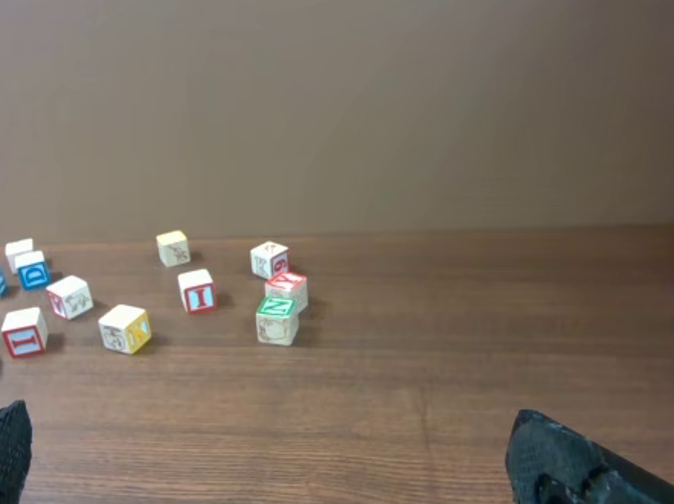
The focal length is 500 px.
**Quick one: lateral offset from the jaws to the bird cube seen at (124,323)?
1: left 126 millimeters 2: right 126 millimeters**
1

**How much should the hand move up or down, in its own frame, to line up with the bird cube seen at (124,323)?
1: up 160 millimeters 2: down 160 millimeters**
2

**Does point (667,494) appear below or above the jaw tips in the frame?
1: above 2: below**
2

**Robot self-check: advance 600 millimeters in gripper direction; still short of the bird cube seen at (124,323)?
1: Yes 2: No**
2

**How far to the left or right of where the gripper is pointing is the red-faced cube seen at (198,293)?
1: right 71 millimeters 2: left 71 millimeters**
2

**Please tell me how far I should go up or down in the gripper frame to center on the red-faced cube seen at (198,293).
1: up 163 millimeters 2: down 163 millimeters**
2

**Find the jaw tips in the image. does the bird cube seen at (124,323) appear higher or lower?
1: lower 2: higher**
2

